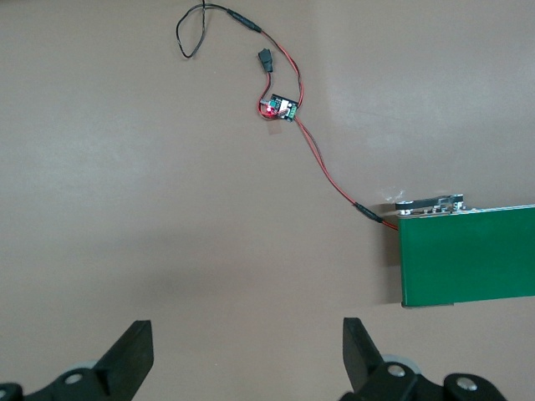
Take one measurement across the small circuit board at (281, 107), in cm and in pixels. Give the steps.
Real size ≈ 5.0 cm
Endpoints: (268, 102), (295, 112)
Apparent size = √((295 − 268)² + (112 − 102)²) = 29 px
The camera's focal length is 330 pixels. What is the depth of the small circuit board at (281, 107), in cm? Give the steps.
Distance from the camera = focal length × real size ÷ apparent size = 330 × 5.0 ÷ 29 = 56.9 cm
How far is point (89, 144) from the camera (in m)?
0.59
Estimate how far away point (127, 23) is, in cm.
56.5
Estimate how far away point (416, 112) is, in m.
0.57
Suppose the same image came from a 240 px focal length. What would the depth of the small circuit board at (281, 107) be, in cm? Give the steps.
Distance from the camera = focal length × real size ÷ apparent size = 240 × 5.0 ÷ 29 = 41.4 cm
